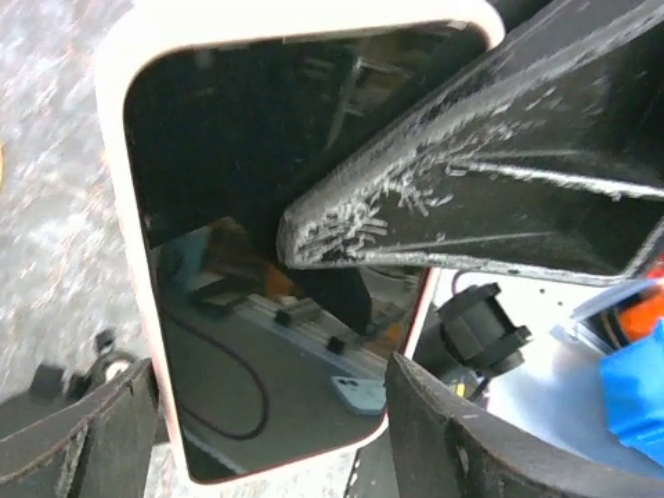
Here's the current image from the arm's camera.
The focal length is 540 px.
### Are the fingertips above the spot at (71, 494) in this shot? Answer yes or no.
Yes

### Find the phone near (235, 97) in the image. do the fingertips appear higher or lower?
Lower

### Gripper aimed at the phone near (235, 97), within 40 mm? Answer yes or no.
No

